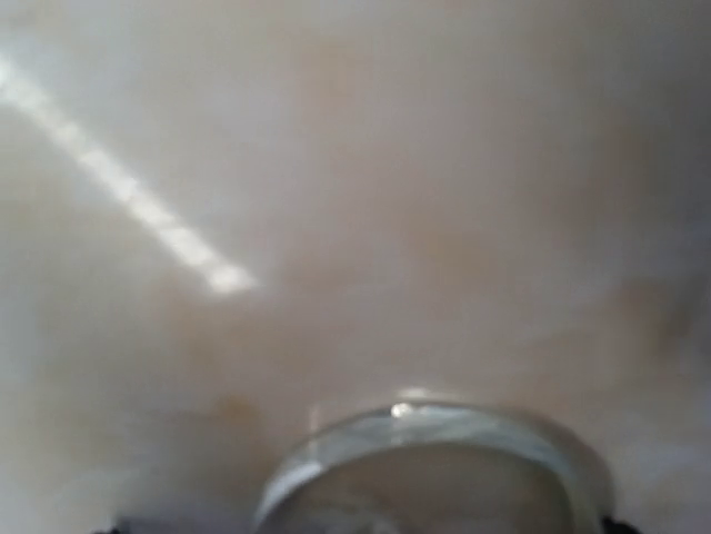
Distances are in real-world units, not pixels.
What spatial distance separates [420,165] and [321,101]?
16mm

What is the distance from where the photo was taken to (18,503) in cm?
9.5

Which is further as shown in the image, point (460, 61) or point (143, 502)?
point (143, 502)

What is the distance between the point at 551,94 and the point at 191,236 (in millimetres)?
54

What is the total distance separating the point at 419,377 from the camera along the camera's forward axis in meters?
0.085

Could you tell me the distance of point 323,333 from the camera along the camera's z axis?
0.084 metres

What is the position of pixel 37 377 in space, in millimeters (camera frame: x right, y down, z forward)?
(-53, 19, 87)

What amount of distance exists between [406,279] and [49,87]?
0.195 feet

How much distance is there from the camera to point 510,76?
0.073m

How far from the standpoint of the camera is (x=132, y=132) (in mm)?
77

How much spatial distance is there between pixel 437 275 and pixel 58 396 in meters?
0.066

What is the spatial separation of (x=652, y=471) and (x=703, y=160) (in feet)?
0.175

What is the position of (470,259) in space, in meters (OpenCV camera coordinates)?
(0.017, -0.001, 0.080)

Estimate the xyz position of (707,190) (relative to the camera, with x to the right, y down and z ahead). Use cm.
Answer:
(5.3, -1.1, 7.6)

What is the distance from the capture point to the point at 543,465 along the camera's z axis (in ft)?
0.289

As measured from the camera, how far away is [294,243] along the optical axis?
0.080m

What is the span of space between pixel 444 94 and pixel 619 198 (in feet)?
0.096

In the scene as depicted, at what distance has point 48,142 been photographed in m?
0.077

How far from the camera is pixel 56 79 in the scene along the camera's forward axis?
7.5 cm
